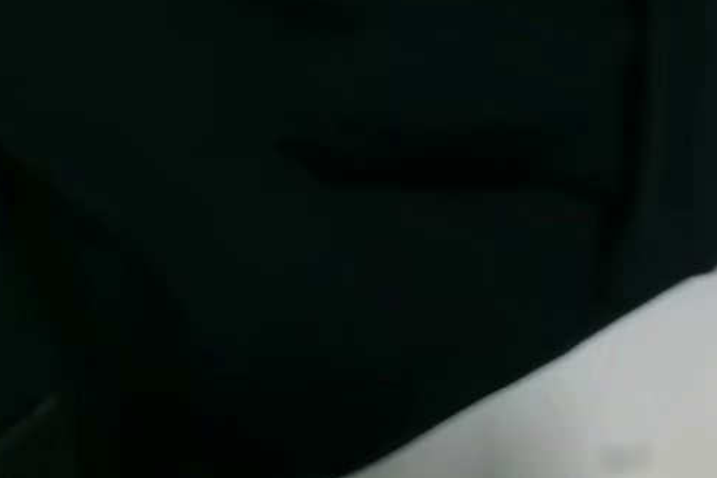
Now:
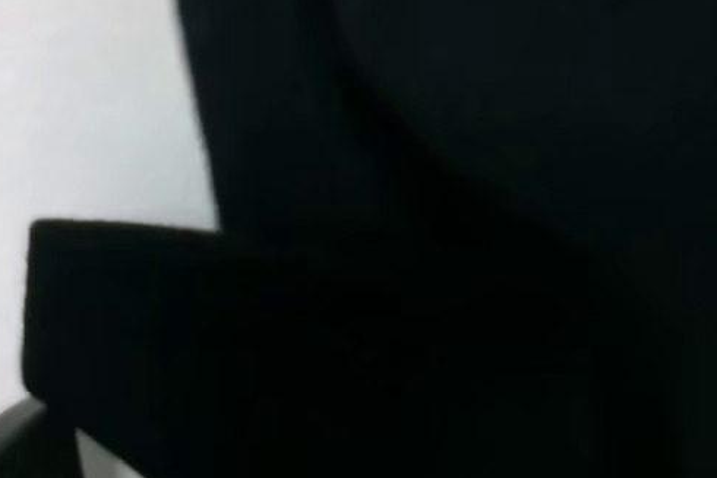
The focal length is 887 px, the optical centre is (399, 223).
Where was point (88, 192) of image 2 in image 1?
out of view
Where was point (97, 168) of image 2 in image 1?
out of view
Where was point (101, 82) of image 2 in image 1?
out of view
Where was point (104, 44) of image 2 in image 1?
out of view
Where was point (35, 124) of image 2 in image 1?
out of view
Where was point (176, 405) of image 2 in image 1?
out of view
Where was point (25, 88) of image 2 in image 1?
out of view
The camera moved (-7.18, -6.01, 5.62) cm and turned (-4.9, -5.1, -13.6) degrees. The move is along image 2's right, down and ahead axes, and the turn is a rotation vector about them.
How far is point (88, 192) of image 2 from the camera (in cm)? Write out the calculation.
Same point in image 1: out of view, so can't triangulate
Depth by eye ≈ 12.9 cm
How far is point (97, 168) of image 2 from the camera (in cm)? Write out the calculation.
Same point in image 1: out of view, so can't triangulate
Depth by eye ≈ 12.9 cm
